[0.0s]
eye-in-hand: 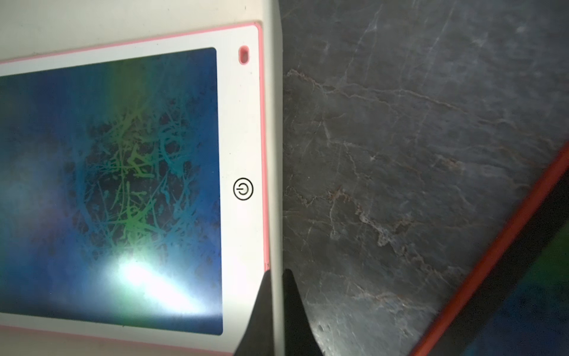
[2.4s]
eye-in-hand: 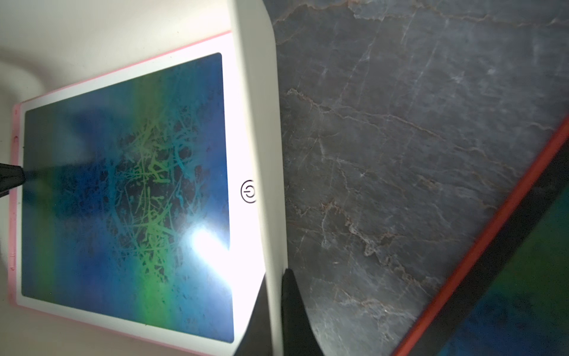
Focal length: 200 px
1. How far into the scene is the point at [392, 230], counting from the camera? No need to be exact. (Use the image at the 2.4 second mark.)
Depth: 113 millimeters.
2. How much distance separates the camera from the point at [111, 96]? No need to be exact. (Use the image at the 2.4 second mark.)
Its depth is about 154 millimeters.
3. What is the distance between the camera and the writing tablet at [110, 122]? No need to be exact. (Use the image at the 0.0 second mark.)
Roughly 136 millimeters.
